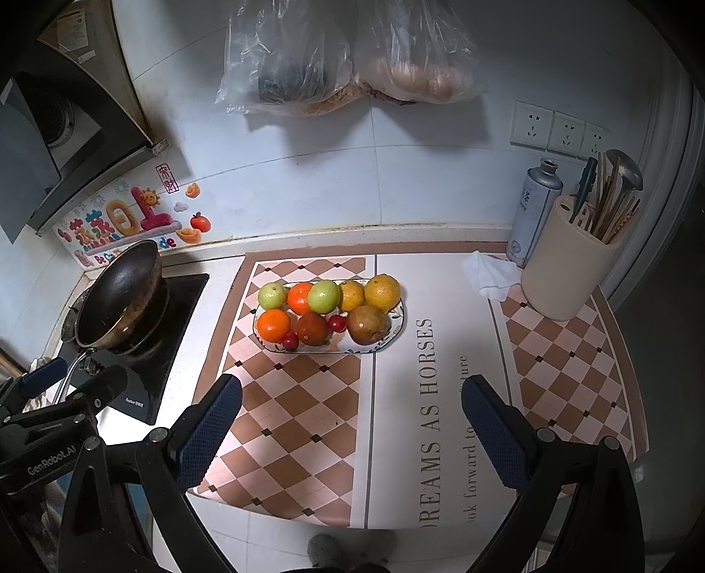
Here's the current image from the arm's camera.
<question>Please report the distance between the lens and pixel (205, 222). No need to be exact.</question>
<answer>approximately 0.60 meters</answer>
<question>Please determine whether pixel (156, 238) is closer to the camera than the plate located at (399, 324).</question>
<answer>no</answer>
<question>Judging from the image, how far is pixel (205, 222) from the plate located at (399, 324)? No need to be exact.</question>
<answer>approximately 0.53 meters</answer>
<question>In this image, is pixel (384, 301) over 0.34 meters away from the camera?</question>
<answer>yes</answer>
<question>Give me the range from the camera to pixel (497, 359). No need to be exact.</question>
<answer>approximately 0.41 meters</answer>
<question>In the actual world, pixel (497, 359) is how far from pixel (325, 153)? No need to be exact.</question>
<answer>approximately 0.49 meters</answer>
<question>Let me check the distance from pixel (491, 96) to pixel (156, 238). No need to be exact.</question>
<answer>approximately 0.89 meters</answer>
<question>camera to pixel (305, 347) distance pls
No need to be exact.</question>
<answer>approximately 0.46 meters</answer>
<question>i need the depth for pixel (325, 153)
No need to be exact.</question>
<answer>approximately 0.46 meters</answer>
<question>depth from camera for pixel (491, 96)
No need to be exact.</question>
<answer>approximately 0.33 meters</answer>
